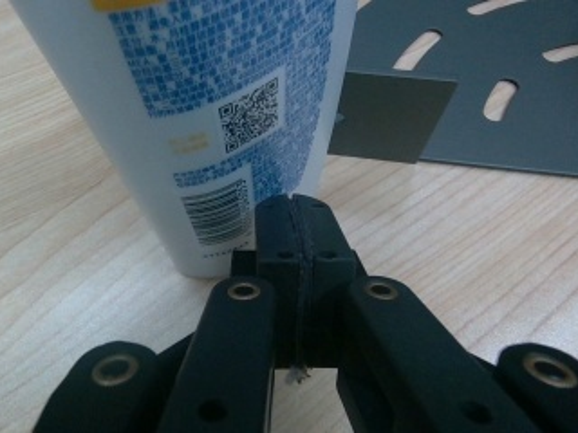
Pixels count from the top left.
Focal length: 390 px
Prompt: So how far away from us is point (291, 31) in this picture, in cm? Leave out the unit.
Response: 7

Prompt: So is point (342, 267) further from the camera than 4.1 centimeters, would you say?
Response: yes

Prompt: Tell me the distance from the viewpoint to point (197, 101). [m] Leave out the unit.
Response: 0.06

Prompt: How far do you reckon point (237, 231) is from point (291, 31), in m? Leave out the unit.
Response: 0.04

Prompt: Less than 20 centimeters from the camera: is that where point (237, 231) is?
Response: yes

